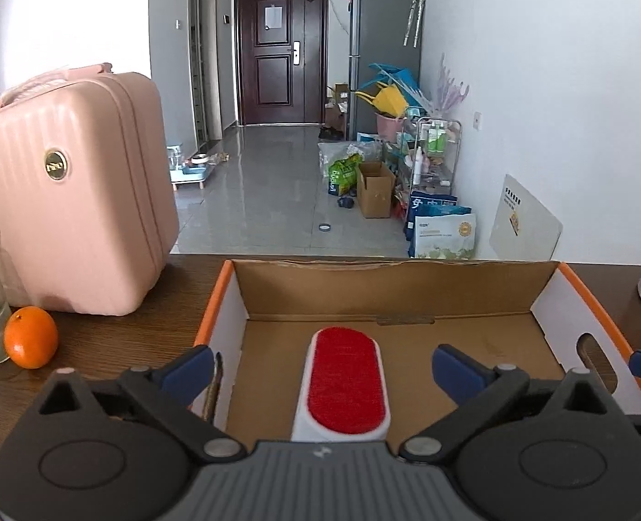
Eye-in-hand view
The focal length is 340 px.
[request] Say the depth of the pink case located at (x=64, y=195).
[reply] 0.221 m
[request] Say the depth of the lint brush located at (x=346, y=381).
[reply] 0.204 m
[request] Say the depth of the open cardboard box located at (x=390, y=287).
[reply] 0.301 m
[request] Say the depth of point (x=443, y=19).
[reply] 1.697 m
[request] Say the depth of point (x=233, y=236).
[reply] 1.981 m
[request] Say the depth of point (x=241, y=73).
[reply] 3.854 m
